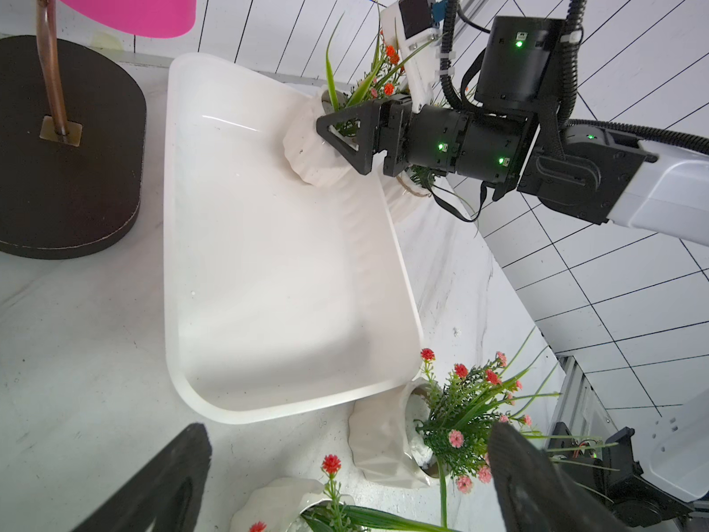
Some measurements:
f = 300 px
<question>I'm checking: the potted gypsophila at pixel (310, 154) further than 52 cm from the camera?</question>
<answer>no</answer>
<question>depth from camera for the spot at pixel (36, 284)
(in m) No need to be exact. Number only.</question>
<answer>0.21</answer>
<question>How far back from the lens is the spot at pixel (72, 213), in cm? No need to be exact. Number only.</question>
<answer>23</answer>
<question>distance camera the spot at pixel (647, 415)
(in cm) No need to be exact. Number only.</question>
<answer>62</answer>
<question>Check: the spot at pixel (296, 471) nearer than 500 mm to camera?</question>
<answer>yes</answer>
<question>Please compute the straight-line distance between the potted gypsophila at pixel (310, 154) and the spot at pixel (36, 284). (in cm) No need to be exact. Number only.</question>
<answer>28</answer>
